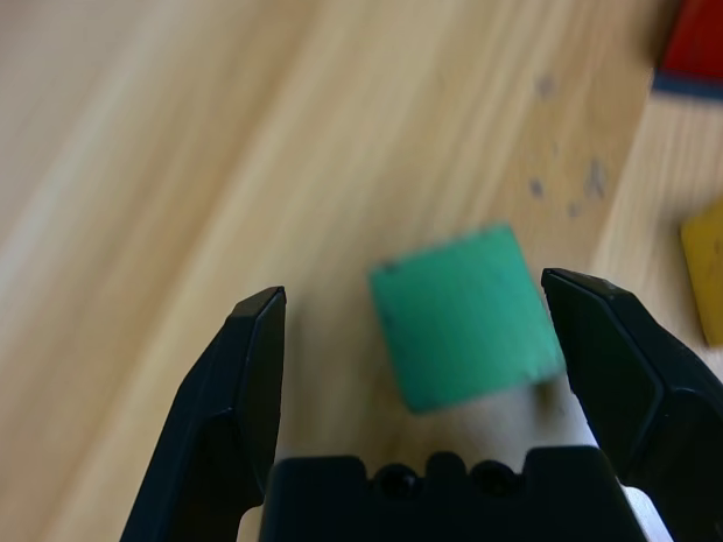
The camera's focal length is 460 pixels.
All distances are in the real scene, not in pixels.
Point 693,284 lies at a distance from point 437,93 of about 11.2 cm.
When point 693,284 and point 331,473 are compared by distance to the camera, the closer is point 331,473.
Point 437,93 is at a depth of 18.0 cm.
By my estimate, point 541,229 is 15.9 cm from the camera.
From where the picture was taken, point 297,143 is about 18.1 cm away.
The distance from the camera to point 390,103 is 18.2 cm.
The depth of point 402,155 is 17.5 cm.
